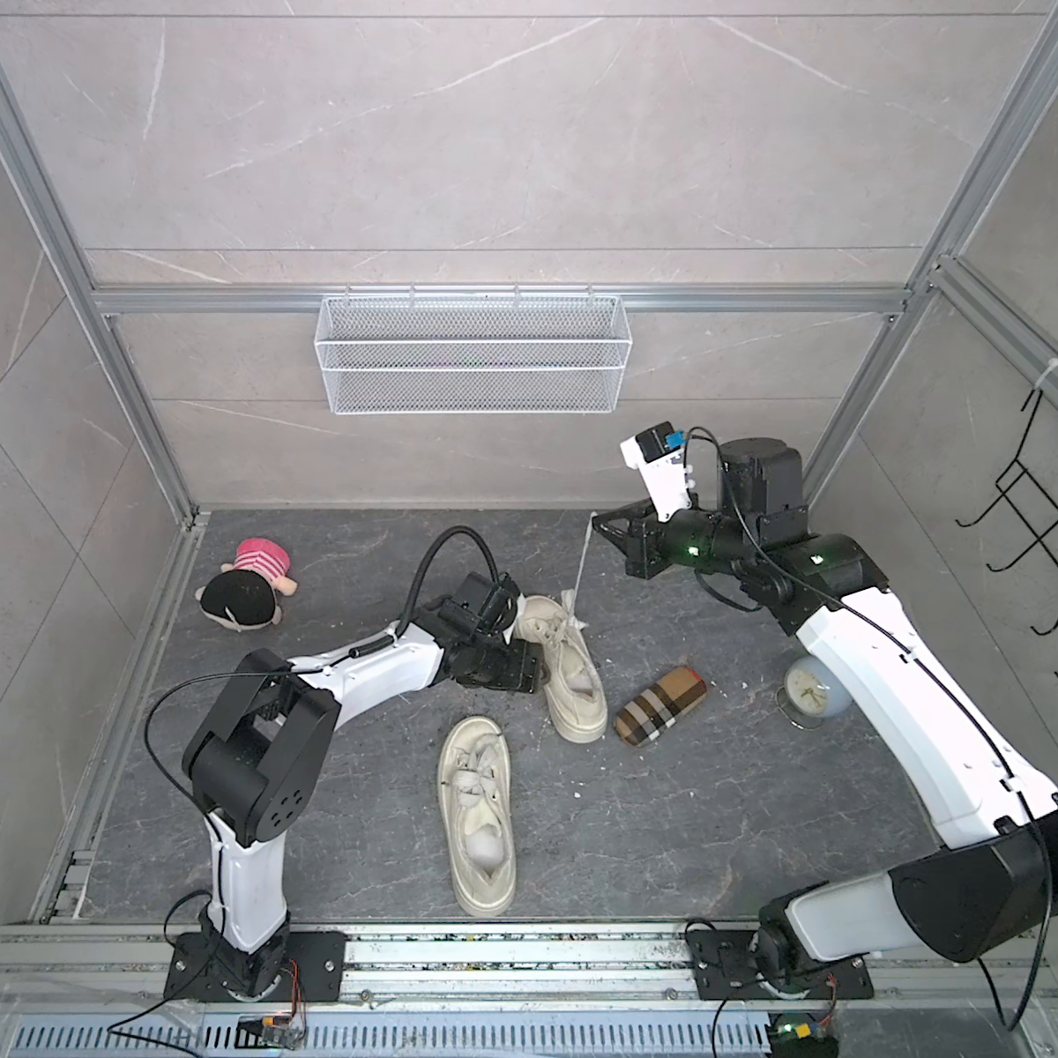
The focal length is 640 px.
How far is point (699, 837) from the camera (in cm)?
85.0
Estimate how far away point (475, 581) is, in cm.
75.5
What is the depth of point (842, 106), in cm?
76.9
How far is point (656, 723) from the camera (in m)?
0.92
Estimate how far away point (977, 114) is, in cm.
77.7
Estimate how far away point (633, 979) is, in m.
0.75
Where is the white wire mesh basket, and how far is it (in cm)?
(366, 366), 95.6 cm
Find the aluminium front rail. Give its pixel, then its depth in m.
(48, 988), 0.744 m
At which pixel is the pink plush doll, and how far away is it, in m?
(244, 592), 0.993 m
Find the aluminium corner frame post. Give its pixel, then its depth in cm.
(1047, 53), 71.5 cm
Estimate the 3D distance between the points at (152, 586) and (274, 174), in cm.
73.2
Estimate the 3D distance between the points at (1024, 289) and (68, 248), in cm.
122.3
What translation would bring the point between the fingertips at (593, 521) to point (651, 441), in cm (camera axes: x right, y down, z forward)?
3.4, -7.1, -11.2
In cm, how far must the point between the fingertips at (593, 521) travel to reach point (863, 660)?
32.0
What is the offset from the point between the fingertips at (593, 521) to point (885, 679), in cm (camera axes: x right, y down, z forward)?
15.7, 13.2, -26.9
